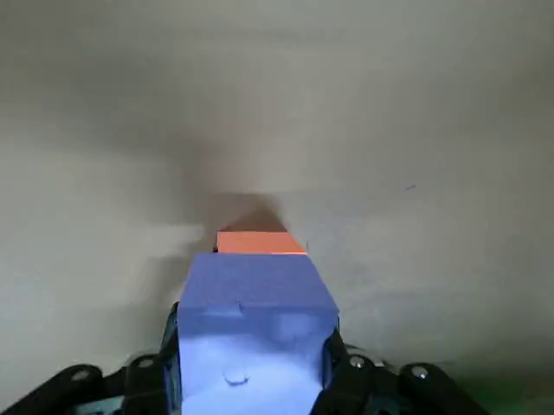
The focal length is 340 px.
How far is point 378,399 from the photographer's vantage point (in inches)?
3.64

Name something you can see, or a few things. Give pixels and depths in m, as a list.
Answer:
- purple block [255,320]: 0.123 m

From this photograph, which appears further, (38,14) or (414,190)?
(414,190)

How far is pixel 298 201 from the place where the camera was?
0.927ft

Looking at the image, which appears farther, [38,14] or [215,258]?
[38,14]

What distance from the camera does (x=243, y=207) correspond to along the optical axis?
0.907 ft

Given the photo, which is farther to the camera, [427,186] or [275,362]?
[427,186]

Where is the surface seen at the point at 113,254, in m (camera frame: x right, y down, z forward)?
(-0.132, 0.037, 0.267)

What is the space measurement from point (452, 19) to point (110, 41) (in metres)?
0.269

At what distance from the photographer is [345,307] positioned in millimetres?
308

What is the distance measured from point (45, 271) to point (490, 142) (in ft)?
1.287

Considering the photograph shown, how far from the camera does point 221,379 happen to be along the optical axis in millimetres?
126

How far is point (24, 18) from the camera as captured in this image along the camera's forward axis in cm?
22.9

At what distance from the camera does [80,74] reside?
0.788 ft

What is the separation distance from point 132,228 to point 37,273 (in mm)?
81

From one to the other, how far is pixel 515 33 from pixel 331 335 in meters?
0.313

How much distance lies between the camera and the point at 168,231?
0.271m

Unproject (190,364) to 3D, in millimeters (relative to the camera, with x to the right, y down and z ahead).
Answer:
(-32, 58, 124)
